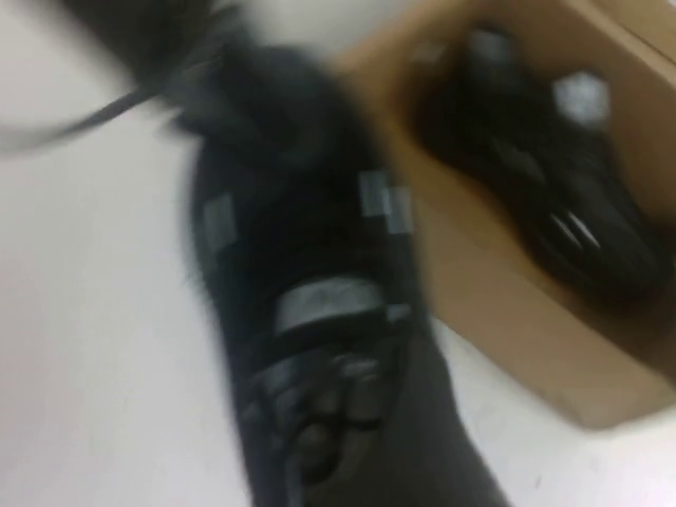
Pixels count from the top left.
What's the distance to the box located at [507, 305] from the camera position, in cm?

44.0

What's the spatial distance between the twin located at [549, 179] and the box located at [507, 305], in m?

0.120

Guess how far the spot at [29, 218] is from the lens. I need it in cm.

48.8

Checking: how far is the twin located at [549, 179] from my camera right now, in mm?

496

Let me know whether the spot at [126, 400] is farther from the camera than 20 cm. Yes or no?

Yes

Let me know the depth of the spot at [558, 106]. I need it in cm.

48.3

